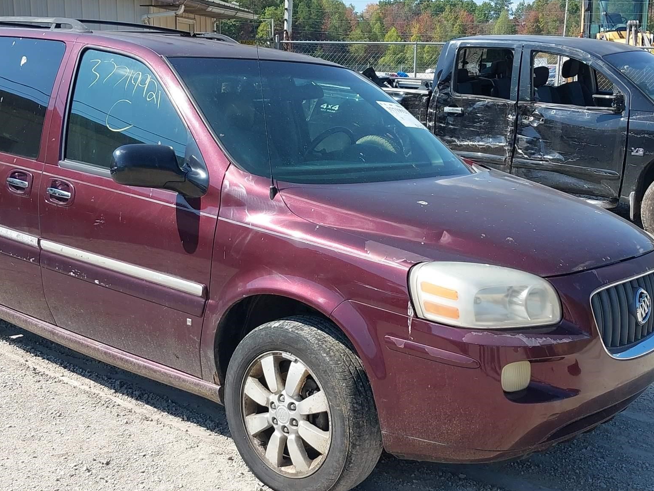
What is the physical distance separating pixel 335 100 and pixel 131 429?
76.5 inches

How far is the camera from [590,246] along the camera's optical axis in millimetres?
3300

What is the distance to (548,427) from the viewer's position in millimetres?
2991

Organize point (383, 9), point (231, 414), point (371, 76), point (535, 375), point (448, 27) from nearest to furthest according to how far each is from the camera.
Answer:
point (535, 375)
point (231, 414)
point (371, 76)
point (448, 27)
point (383, 9)

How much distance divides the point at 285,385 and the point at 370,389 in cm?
38

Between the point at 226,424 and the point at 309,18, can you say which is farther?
the point at 309,18

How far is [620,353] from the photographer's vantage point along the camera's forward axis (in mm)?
3173

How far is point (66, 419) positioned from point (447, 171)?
2.28 m

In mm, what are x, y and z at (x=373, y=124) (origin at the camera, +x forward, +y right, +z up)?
(4332, 242, 633)

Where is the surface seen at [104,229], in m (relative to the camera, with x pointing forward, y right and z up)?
(3.84, -1.03, 0.08)

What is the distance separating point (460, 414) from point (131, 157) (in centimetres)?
166

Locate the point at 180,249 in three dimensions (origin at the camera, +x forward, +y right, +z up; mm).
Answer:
(3591, -634, -20)

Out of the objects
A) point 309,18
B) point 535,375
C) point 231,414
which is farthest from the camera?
point 309,18

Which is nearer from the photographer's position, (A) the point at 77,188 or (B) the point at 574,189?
(A) the point at 77,188

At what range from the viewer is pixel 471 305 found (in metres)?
2.92

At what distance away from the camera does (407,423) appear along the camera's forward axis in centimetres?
304

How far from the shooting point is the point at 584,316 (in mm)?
3034

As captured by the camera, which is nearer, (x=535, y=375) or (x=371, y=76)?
(x=535, y=375)

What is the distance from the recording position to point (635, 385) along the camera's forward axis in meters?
3.27

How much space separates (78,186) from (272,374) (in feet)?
4.60

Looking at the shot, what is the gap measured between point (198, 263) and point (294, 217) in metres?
0.51

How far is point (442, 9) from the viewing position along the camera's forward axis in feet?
236

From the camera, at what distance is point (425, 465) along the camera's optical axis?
3.75 m
